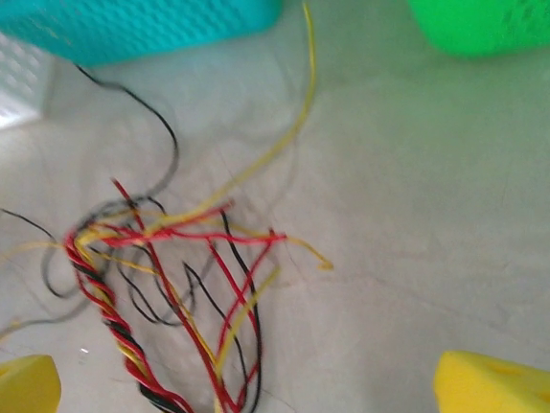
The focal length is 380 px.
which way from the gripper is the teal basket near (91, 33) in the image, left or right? left
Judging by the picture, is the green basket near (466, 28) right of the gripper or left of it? right
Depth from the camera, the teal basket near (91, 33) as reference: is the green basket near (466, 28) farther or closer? closer
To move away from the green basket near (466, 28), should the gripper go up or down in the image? down
